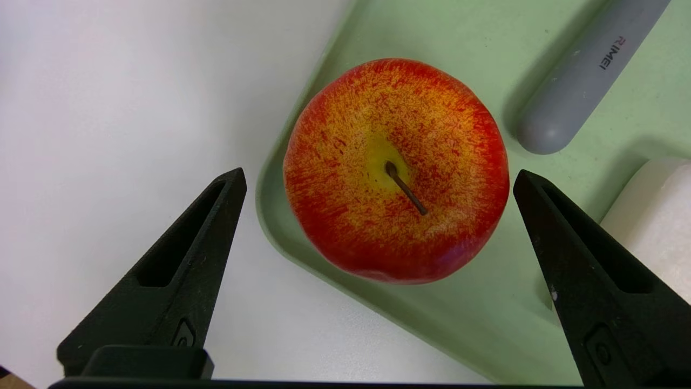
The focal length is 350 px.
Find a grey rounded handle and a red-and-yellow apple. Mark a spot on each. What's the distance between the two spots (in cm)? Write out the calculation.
Grey rounded handle: pixel (582, 81), depth ≈ 13.9 cm
Red-and-yellow apple: pixel (397, 170), depth ≈ 11.3 cm
Offset in the image plane ≈ 8.7 cm
Depth offset = 13.9 - 11.3 = 2.6 cm
Total distance = √(offset in the image plane² + depth offset²) = √(8.7² + 2.6²) = 9.1 cm
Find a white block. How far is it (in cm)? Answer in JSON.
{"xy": [656, 215], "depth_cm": 13.6}
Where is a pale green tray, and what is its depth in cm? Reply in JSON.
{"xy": [486, 324], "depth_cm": 17.5}
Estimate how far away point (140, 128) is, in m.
0.189
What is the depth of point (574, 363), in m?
0.172
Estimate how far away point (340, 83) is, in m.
0.111
